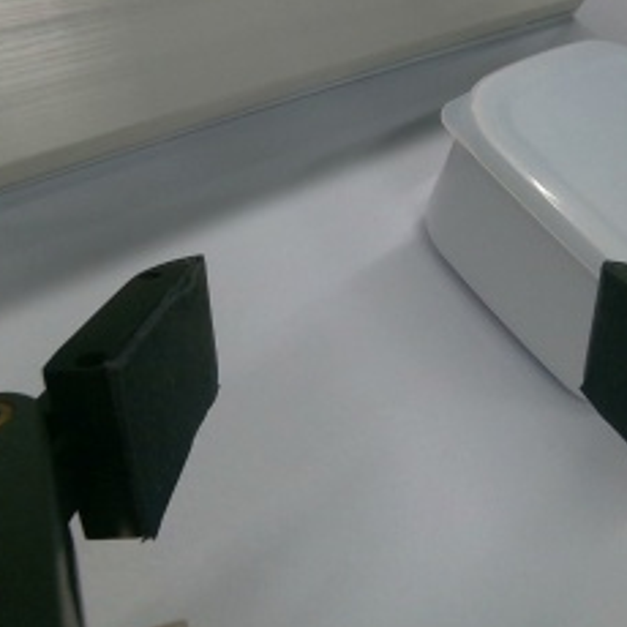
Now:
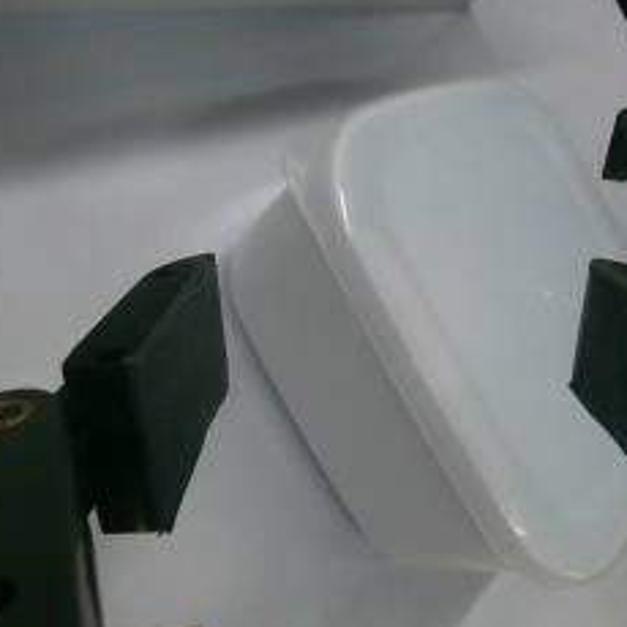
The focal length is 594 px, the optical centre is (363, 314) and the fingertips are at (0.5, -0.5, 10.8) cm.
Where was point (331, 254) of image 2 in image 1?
[494, 172]
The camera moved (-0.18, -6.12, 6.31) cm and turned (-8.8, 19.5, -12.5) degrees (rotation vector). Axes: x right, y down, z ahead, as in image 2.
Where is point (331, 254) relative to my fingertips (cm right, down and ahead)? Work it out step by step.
Same point in image 1: (494, 172)
Lens distortion: small
Without the rotation = (494, 172) rotated by (8.8, -19.5, 12.5) degrees = (330, 87)
Shift in y = 87 - 254 = -167 px
Pixels from centre = 87 - 314 = -227 px
Depth = (focal length * move down - pixels from centre * move ahead) / shift = (594 * (-6.12) - (-227) * 6.31) / (-167) = (-3635.28 - (-1432.37)) / (-167) = -2202.91 / (-167) = 13.2 cm
Right of the camera = (x - centre x) * depth / focal length = (331 - 363) * 13.2 / 594 = -0.7 cm
Down from the camera = (y - centre y) * depth / focal length = (254 - 314) * 13.2 / 594 = -1.3 cm
Offset = (right, down, depth) - fingertips = (-0.7, -1.3, 13.2) - (0.5, -0.5, 10.8) = (-1.2, -0.8, 2.4) cm
Is that point where the fingertips would close? no
